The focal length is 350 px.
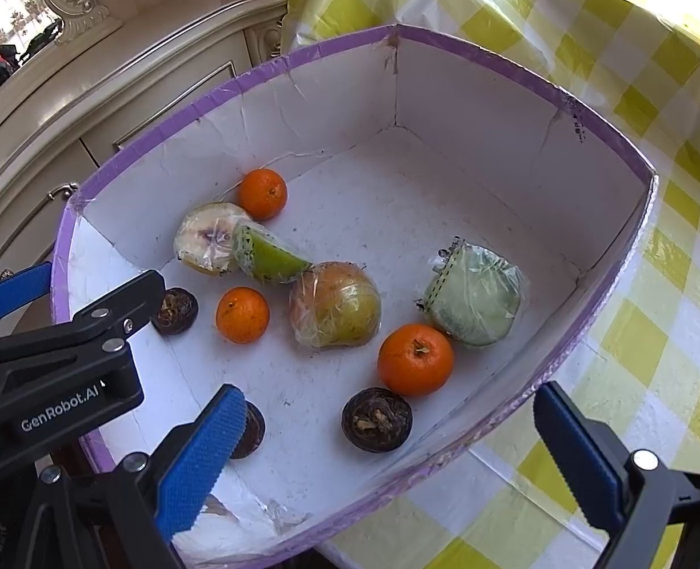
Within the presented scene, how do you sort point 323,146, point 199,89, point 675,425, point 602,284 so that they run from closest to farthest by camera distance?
1. point 602,284
2. point 675,425
3. point 323,146
4. point 199,89

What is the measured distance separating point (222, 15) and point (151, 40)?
10.3 centimetres

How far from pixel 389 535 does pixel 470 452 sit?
74 mm

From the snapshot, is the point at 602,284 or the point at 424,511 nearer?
the point at 602,284

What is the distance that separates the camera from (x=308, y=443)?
210 mm

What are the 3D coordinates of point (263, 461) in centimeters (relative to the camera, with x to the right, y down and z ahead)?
(-5.9, 11.5, 20.6)

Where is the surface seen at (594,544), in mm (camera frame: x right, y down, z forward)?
(157, 177, 144)

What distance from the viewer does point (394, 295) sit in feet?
0.826

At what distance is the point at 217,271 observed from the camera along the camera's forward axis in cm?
25.4

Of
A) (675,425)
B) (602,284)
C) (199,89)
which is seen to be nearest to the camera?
(602,284)

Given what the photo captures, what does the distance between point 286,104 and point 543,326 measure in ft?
0.862

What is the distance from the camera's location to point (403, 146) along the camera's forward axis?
12.73 inches

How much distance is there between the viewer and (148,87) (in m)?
0.353

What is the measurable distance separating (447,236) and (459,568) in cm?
24.2

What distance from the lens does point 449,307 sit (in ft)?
0.667

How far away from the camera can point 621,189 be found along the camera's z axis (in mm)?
169

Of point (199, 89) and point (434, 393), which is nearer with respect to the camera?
point (434, 393)

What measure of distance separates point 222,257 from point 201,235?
0.027m

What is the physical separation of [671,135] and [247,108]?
0.527 metres

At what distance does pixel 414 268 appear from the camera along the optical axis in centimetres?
26.0

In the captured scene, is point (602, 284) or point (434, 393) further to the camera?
point (434, 393)

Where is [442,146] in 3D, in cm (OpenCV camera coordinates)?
(8.4, -13.0, 30.6)

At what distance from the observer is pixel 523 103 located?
0.209 m
